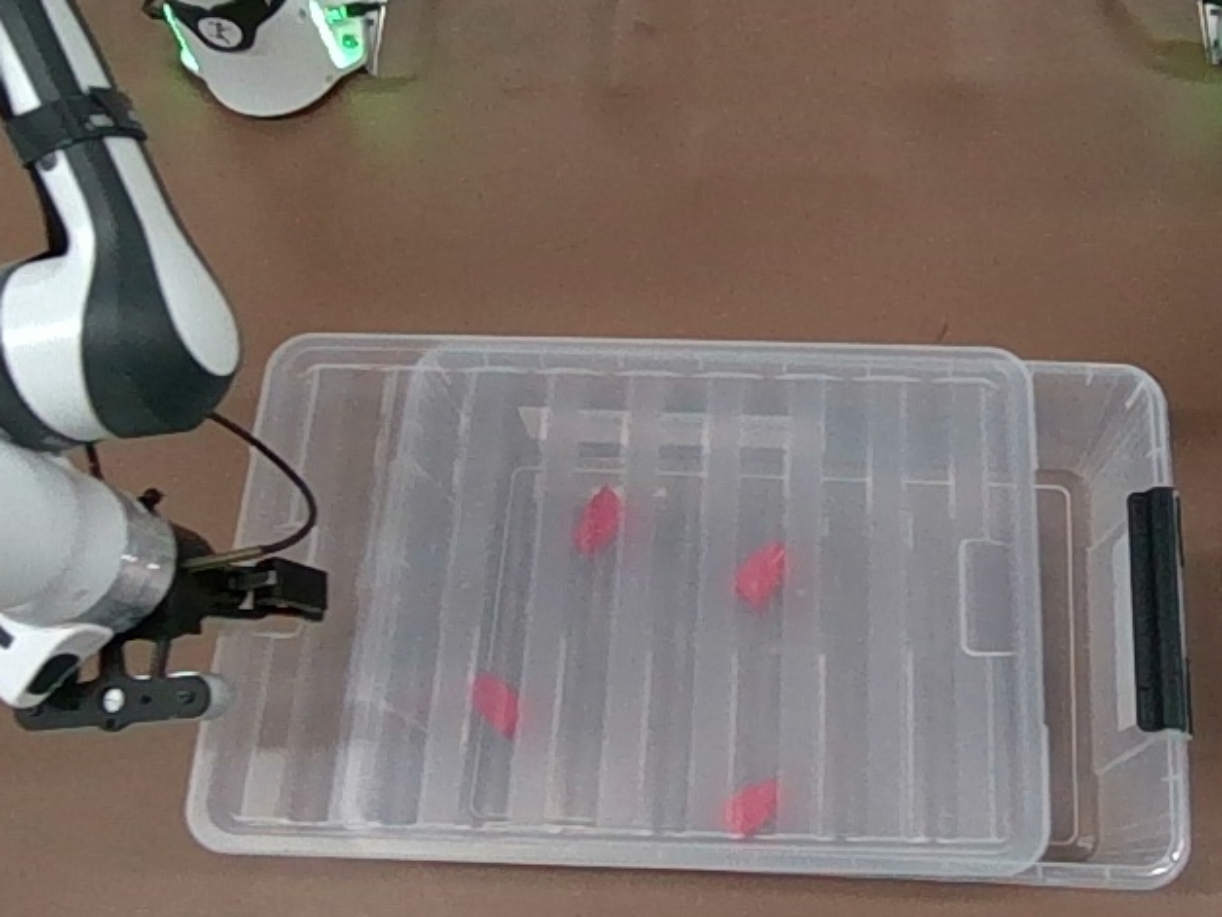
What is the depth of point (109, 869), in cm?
104.6
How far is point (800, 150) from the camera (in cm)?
126.5
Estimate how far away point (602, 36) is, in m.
1.334
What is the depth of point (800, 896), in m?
1.025
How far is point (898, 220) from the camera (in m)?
1.243
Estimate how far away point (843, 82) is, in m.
1.293
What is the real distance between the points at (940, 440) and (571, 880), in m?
0.472
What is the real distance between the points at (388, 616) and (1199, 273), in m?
0.816
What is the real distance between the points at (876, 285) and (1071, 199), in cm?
21.7
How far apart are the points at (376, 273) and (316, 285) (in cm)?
5.9
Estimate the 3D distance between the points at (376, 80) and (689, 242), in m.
0.393
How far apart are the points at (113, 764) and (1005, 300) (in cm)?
90.2
